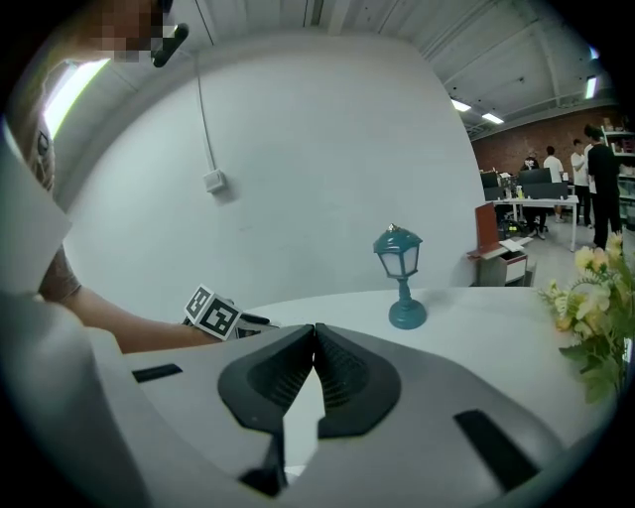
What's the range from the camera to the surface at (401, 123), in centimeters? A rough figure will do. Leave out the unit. 71
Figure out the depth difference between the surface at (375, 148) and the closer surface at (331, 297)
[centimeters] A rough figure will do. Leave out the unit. 26
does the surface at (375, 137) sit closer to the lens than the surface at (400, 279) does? no
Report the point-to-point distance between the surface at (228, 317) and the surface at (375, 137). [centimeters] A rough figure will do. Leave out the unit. 102
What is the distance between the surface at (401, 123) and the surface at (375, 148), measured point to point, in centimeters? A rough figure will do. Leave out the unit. 32
